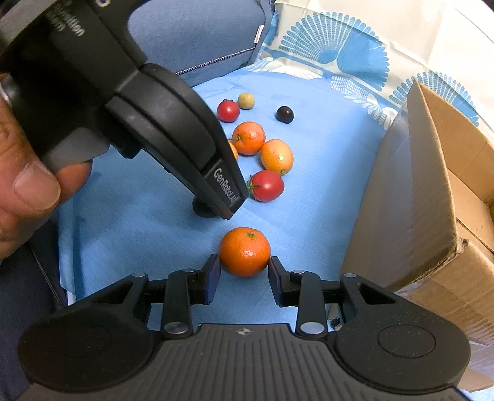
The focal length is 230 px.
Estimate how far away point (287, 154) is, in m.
0.24
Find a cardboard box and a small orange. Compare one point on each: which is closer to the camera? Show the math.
Cardboard box: at (422, 240), depth ≈ 8.8 cm
Small orange: at (244, 248), depth ≈ 12.9 cm
Compare the depths: 8.8 < 12.9
Closer to the camera: cardboard box
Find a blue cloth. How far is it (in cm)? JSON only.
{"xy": [132, 219], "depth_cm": 19.0}
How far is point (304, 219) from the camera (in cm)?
22.1
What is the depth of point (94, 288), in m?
0.15
